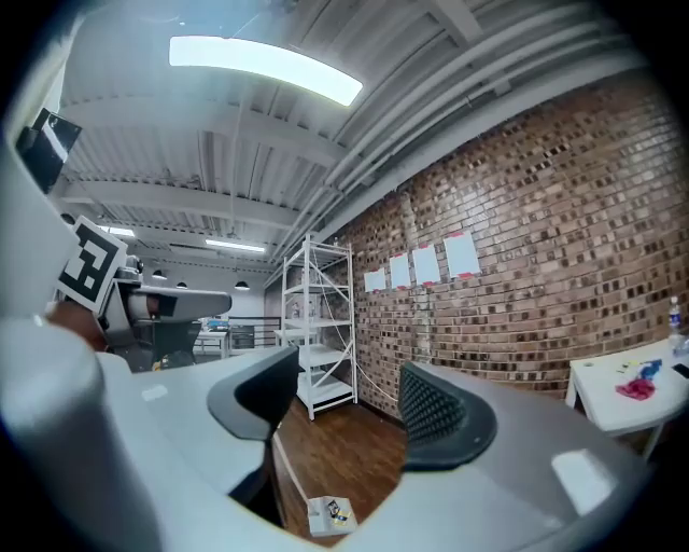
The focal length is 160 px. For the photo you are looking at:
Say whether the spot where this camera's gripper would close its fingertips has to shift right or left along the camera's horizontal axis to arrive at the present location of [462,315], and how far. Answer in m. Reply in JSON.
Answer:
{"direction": "right", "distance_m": 0.790}

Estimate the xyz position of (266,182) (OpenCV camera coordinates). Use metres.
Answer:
(-1.168, -1.291, 2.089)

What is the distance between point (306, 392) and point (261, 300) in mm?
4095

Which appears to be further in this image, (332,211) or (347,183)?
(332,211)

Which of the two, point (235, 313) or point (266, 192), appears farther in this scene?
point (235, 313)

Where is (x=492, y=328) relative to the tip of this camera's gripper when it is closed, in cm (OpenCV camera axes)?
(90.3, 30.0, 65.9)

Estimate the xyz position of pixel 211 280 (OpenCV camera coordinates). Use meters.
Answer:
(-4.078, 0.313, 4.123)

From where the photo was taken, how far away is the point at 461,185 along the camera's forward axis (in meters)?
0.992

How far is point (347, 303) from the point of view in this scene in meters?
2.051

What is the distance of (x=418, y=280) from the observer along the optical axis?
1.264 meters

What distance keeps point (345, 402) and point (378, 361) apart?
2.420 ft

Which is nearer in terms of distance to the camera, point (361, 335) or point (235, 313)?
point (361, 335)

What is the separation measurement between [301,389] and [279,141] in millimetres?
2636

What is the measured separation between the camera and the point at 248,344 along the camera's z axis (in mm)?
4283

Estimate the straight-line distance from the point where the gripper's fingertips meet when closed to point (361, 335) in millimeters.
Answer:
1784

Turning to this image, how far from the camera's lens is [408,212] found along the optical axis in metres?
1.401

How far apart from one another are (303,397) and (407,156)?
278.0cm

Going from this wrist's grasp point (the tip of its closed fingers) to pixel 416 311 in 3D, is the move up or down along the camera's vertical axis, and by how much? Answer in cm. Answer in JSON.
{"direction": "down", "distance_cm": 27.7}

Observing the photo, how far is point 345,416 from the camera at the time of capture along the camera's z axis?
4.481 feet

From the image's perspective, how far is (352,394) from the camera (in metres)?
1.646

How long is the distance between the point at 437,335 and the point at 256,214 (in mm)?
2921

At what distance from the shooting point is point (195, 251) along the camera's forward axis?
137.63 inches

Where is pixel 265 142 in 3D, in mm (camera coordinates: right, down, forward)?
(-752, -1192, 1199)

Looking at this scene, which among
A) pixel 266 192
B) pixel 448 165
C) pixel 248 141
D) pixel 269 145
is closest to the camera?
pixel 448 165

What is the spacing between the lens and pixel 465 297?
3.075 ft

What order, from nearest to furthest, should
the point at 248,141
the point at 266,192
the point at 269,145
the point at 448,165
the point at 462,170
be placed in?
1. the point at 462,170
2. the point at 448,165
3. the point at 269,145
4. the point at 248,141
5. the point at 266,192

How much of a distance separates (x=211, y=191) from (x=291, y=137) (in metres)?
1.829
